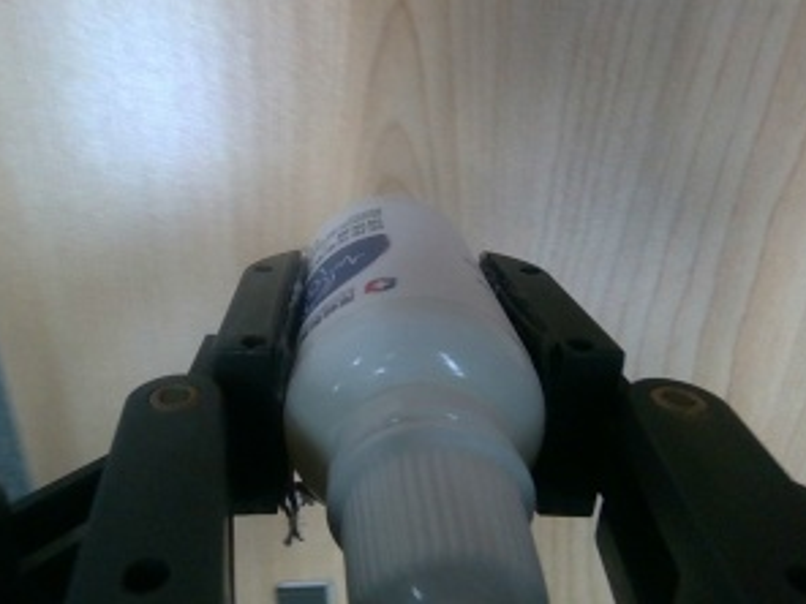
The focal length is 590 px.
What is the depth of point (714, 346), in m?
0.188
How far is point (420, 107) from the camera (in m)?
0.158
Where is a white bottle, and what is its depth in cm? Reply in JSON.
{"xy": [415, 406], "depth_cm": 6.5}
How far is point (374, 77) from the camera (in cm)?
15.5
